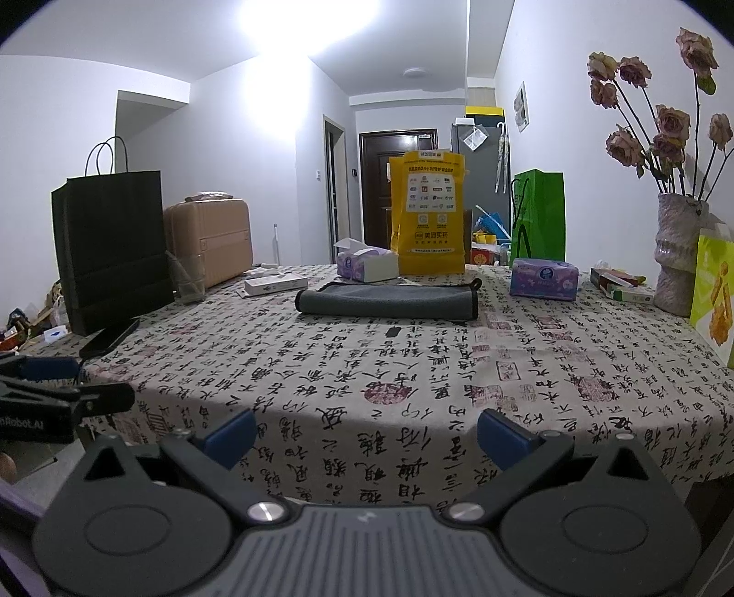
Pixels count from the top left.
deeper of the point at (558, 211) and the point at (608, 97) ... point at (558, 211)
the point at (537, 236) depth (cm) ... 70.7
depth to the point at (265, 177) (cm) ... 294.3
